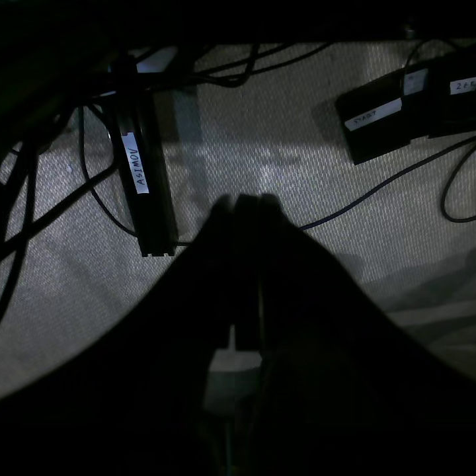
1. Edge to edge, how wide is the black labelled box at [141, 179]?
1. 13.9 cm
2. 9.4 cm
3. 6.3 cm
3
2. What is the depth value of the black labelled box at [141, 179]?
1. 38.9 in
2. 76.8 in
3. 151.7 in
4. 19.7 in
4
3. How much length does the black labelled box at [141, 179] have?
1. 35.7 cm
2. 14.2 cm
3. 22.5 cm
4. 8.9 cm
3
